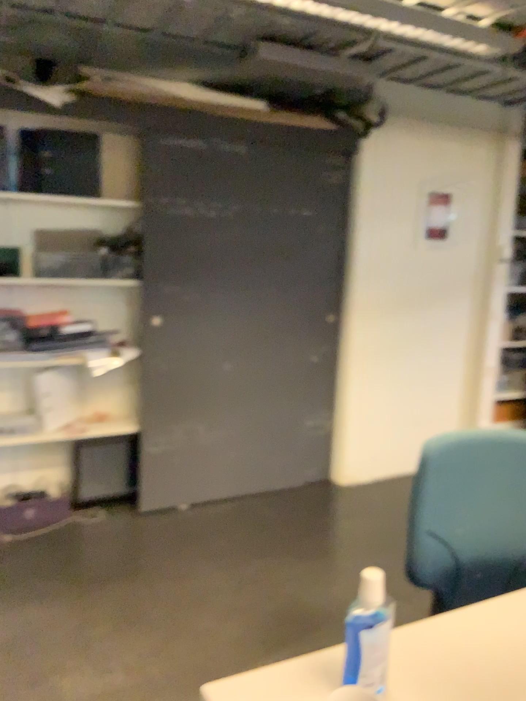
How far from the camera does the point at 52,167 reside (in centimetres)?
290

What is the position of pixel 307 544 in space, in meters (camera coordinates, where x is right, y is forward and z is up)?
(0.21, 2.99, -0.99)

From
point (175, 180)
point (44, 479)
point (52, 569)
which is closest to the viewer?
point (52, 569)

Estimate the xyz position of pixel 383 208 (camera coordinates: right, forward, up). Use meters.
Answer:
(0.72, 3.61, 0.85)

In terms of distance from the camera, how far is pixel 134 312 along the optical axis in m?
3.36

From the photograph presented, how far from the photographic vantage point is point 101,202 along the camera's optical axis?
3.08m

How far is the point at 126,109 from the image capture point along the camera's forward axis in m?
2.84

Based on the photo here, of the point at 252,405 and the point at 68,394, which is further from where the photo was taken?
the point at 252,405

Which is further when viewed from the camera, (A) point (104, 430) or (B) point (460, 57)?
(A) point (104, 430)

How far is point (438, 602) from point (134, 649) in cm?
116

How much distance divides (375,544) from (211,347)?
4.42 feet

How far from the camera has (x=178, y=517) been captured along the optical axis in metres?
3.25

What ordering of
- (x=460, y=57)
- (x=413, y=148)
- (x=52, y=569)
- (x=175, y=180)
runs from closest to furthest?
(x=460, y=57) → (x=52, y=569) → (x=175, y=180) → (x=413, y=148)

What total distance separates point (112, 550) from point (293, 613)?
0.95m

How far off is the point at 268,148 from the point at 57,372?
5.42 ft

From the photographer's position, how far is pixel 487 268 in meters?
4.04

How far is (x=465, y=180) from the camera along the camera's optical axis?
3.86m

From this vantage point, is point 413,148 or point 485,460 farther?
point 413,148

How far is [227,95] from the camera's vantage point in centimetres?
282

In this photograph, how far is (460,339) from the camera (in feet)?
13.4

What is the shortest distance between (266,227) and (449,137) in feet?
4.55

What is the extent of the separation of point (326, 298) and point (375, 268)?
14.5 inches

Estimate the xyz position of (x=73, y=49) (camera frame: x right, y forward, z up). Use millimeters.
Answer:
(-736, 2307, 1158)
